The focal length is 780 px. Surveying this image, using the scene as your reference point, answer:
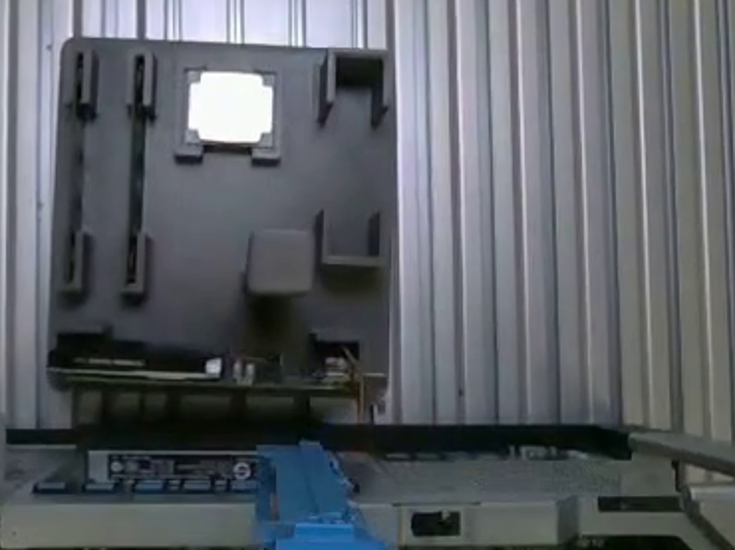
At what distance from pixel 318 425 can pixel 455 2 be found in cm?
28.3

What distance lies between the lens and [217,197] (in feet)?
1.536

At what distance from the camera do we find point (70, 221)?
0.441m

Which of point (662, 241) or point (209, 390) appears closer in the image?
point (209, 390)

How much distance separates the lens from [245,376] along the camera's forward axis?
0.394m

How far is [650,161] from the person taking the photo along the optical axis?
529mm

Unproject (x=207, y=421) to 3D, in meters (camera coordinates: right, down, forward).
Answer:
(-0.097, 0.089, 0.464)

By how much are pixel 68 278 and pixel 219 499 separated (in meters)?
0.185

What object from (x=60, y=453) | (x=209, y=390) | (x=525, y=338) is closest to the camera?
(x=209, y=390)

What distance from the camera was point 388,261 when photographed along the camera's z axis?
0.486 meters

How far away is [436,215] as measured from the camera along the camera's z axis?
0.500 m

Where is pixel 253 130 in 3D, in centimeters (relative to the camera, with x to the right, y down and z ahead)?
(-6.8, -8.6, 46.3)

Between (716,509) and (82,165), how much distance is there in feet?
1.218

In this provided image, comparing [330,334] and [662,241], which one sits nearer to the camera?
[330,334]

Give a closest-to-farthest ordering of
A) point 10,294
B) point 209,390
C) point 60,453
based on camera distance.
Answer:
1. point 209,390
2. point 60,453
3. point 10,294

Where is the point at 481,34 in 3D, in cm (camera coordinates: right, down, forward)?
(7.1, -15.3, 52.1)

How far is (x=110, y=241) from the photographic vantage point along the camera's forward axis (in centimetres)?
45.1

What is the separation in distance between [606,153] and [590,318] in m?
0.106

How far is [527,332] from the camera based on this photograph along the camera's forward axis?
0.504m

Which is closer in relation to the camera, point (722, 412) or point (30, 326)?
point (30, 326)

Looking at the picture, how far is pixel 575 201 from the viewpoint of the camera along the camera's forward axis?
1.701 ft

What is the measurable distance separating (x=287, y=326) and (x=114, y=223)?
0.120 meters

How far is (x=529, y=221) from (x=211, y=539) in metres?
0.300
